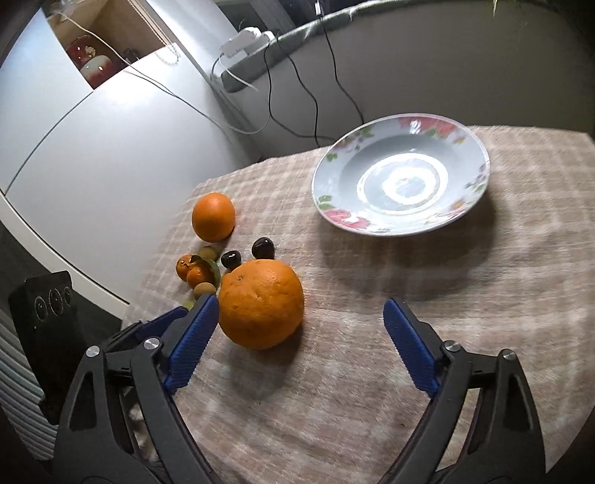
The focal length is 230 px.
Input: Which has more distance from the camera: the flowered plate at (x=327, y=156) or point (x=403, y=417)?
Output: The flowered plate at (x=327, y=156) is more distant.
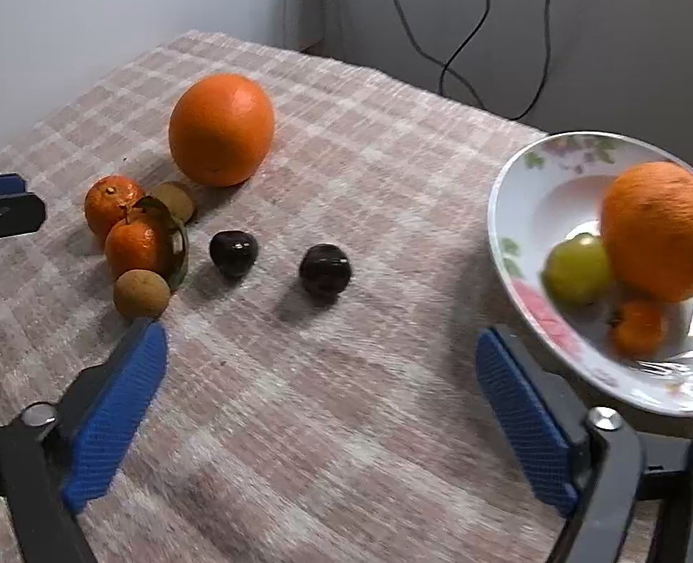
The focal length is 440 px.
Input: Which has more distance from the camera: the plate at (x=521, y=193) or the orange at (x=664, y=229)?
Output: The plate is more distant.
